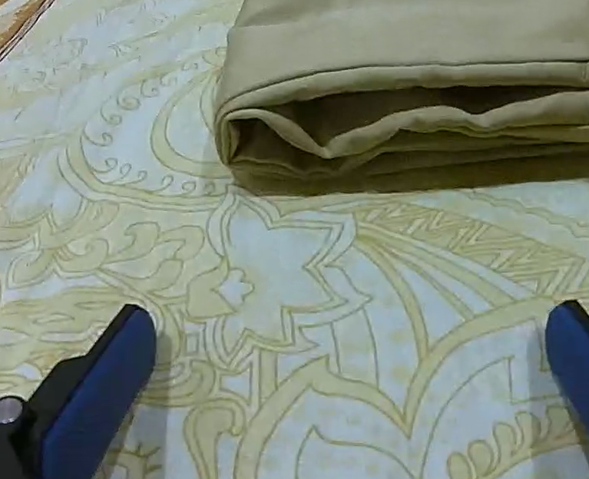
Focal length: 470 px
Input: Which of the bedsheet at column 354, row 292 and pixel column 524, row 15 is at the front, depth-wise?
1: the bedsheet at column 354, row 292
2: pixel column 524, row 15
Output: 1
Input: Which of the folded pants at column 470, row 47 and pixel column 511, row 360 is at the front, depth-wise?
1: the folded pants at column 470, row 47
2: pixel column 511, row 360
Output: 2
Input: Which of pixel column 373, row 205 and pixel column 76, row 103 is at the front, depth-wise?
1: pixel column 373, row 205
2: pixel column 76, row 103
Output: 1
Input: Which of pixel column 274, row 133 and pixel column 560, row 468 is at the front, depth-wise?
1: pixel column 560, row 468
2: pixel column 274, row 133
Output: 1
